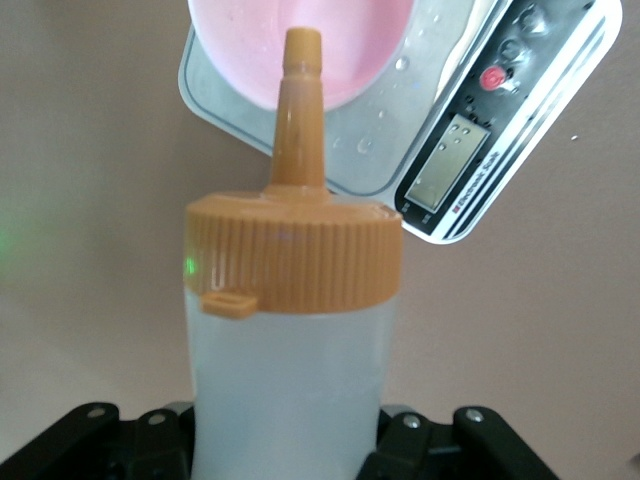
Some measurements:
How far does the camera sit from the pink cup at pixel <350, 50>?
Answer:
It's about 6.8 inches away.
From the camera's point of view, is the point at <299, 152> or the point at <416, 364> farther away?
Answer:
The point at <416, 364>, by depth.
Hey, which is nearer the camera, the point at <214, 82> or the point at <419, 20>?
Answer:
The point at <419, 20> sits closer.
